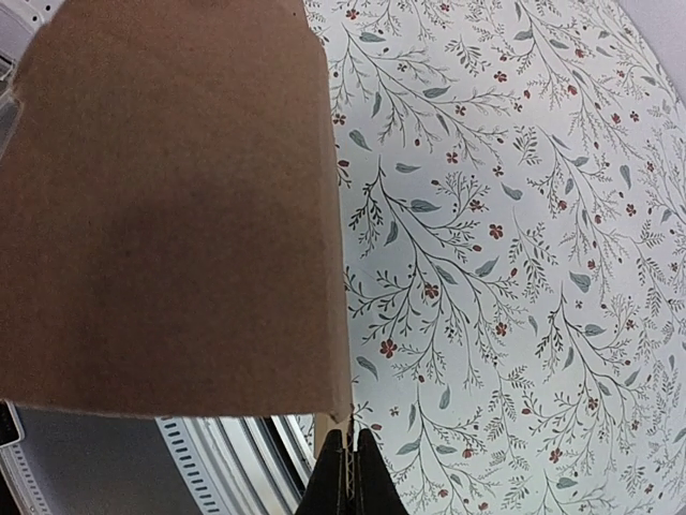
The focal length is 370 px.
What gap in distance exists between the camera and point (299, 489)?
1.163 feet

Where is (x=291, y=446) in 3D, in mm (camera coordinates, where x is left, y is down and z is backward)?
(59, 211, -362)

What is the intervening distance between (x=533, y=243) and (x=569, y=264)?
53 mm

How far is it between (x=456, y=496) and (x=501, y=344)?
185 mm

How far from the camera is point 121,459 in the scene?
36.8 centimetres

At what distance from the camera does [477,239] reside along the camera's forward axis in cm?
37.1

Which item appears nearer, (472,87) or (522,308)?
(522,308)

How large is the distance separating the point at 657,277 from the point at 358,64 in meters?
0.467

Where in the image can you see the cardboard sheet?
[172, 204]

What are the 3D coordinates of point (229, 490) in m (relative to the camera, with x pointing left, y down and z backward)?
(0.136, 0.279, -0.357)

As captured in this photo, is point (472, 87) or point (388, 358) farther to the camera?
point (472, 87)

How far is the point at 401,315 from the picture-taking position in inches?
14.50

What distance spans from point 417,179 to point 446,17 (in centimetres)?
24.1

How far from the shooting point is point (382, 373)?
36.3 centimetres

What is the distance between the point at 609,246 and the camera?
14.14 inches

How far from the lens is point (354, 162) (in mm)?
387

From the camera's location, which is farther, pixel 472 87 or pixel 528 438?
pixel 472 87

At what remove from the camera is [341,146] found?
39.1 centimetres
